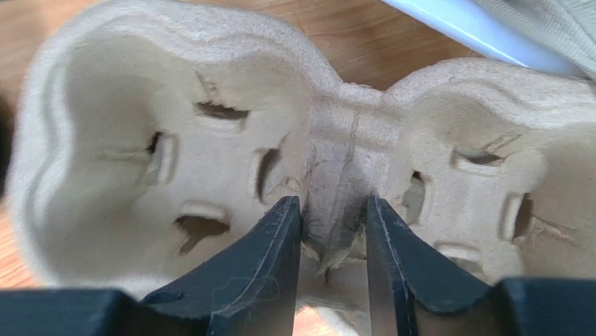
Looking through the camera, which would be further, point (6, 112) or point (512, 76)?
point (6, 112)

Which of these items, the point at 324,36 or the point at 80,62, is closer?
the point at 80,62

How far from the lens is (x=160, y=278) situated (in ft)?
0.536

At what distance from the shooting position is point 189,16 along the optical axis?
0.481ft

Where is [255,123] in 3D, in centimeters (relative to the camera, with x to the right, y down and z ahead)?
(-1.6, -1.8, 18.5)

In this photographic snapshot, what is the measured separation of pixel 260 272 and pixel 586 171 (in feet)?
0.428

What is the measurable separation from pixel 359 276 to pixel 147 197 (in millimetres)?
90

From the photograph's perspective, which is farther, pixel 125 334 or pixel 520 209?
pixel 520 209

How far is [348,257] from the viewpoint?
15.8cm

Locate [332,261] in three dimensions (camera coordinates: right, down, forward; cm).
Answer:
(1.2, 3.0, 15.2)

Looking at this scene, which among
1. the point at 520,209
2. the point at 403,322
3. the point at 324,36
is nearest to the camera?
the point at 403,322

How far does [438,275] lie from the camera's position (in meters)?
0.085

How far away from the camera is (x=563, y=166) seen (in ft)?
0.542

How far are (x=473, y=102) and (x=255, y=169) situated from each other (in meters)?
0.086

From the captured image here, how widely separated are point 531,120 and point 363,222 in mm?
62

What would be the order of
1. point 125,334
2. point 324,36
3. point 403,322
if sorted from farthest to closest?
point 324,36 → point 403,322 → point 125,334

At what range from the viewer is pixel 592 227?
158mm

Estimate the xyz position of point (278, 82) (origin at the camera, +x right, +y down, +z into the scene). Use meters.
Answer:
(-0.007, -0.030, 0.162)

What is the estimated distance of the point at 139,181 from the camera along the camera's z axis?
189 millimetres

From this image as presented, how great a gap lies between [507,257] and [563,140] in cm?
5.7

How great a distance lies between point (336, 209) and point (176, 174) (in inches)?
2.97

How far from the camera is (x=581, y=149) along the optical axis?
15.3cm

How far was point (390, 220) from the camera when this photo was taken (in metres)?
0.120
